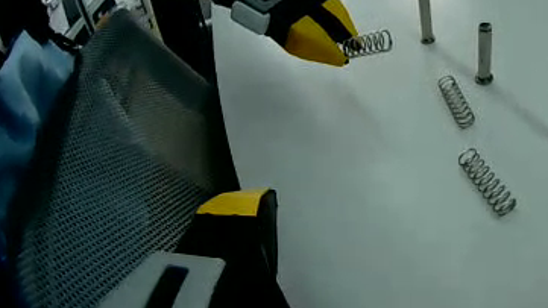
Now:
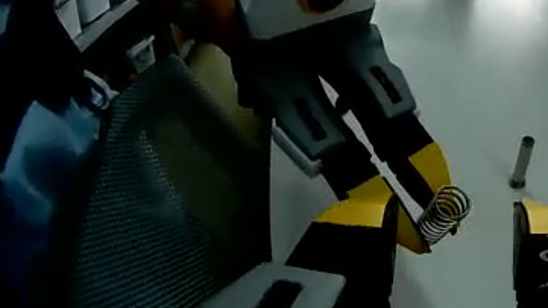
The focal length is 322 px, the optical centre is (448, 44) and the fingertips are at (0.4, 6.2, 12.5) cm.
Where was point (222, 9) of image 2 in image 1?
out of view
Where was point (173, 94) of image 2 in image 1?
[134, 38]
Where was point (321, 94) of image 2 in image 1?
out of view
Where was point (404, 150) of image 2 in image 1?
[319, 2]
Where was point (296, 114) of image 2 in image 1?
out of view
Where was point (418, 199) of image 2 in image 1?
[336, 33]
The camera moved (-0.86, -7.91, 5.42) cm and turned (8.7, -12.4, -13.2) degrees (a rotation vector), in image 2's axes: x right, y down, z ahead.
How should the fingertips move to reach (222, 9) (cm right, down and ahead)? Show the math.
Same point in image 1: out of view, so can't triangulate
Depth ≈ 17.8 cm
Right of the camera ≈ -15.3 cm
Down from the camera ≈ -2.4 cm
Offset = (right, down, depth) − fingertips = (-15.3, -2.4, 17.8) − (0.4, 6.2, 12.5) = (-15.7, -8.6, 5.3) cm
Between the fingers? no
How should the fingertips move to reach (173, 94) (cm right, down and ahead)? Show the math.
Same point in image 1: (134, 38)
Lens distortion: too large to triangulate
Depth ≈ 20.9 cm
Right of the camera ≈ -24.7 cm
Down from the camera ≈ 4.5 cm
Offset = (right, down, depth) − fingertips = (-24.7, 4.5, 20.9) − (0.4, 6.2, 12.5) = (-25.1, -1.7, 8.4) cm
Between the fingers? no
